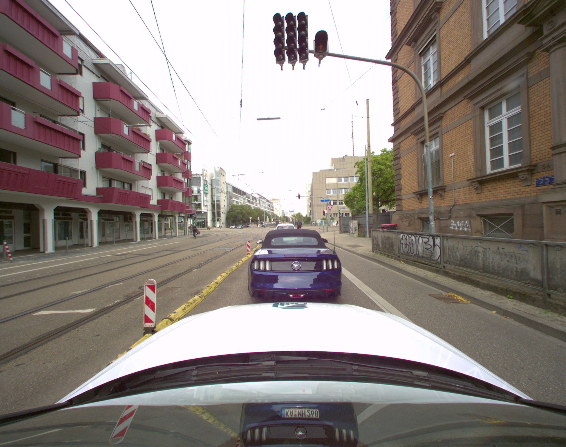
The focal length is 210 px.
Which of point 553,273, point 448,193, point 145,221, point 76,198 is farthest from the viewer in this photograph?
point 145,221

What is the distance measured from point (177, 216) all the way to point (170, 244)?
13.1 m

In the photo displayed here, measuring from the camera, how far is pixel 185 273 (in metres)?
6.73

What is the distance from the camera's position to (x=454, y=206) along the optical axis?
823 cm

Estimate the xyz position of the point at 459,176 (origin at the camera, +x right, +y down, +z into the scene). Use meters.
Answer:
(6.60, -1.73, 8.07)

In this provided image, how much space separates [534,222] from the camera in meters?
5.61

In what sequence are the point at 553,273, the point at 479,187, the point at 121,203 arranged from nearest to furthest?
the point at 553,273 → the point at 479,187 → the point at 121,203

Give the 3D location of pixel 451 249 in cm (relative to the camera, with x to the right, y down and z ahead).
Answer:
(398, 64, 512)

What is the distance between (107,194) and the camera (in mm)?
16833

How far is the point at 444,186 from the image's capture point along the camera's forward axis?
8.72 metres

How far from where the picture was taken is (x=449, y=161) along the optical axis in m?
8.53

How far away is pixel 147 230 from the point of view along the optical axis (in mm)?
29090

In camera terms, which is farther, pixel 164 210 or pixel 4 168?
pixel 164 210

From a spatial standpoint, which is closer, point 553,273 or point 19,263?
point 553,273

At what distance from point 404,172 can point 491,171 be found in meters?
4.65

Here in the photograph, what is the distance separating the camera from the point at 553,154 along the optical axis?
4.98 meters

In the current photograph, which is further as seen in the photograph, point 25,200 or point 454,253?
point 25,200

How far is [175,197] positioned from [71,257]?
61.0 feet

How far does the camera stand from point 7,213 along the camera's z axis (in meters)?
15.2

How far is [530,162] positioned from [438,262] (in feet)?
12.5

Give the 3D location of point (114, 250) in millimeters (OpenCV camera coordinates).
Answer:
(-12476, 1992, 15356)

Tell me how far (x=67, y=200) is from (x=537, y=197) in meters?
23.2

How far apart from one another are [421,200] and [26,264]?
1907cm
